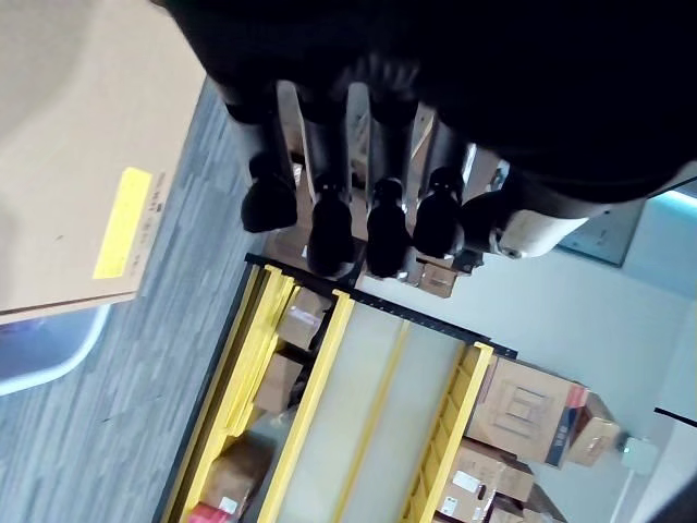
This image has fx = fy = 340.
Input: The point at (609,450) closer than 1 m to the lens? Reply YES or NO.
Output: NO
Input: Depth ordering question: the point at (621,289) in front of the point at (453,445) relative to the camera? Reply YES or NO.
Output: NO
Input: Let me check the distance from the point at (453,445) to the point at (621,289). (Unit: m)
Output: Approximately 1.26 m
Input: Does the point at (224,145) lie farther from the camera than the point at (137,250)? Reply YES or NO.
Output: YES
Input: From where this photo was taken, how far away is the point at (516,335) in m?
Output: Approximately 1.88 m
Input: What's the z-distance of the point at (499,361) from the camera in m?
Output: Approximately 1.61 m
